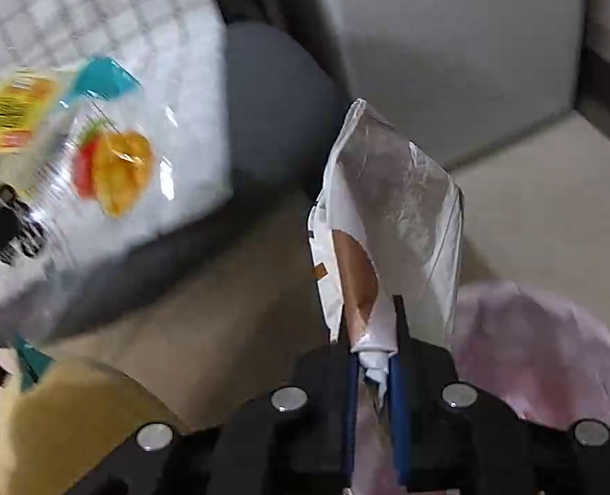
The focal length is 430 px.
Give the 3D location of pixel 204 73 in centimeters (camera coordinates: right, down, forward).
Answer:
(-9.9, -16.0, 37.1)

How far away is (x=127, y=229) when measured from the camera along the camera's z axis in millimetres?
261

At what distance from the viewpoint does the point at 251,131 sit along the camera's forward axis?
0.28m

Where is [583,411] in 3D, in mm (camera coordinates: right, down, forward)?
(278, 178, 349)

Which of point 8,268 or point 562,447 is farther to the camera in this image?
point 8,268

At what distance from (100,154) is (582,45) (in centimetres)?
99.4

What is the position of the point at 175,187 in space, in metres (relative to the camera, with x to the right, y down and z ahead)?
(-0.085, -0.037, 0.268)

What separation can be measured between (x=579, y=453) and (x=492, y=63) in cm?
74.4

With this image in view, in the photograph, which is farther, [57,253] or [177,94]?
[177,94]

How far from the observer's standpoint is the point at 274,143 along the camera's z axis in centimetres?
26.5

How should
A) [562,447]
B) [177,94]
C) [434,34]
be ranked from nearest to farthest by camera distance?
1. [562,447]
2. [177,94]
3. [434,34]

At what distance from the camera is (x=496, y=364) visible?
44.5 centimetres

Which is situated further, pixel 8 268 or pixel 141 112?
pixel 141 112

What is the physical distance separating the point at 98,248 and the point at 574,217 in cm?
75.7

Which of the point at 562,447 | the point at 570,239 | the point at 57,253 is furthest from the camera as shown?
the point at 570,239

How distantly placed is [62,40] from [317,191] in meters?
0.44

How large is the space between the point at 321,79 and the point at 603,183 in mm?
691

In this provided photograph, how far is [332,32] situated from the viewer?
0.56m

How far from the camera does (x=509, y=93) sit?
0.71 metres

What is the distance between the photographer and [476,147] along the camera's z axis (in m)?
0.79

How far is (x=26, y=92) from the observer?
1.238 feet

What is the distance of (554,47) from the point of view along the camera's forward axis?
65.3cm

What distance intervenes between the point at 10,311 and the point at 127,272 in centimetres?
11.3
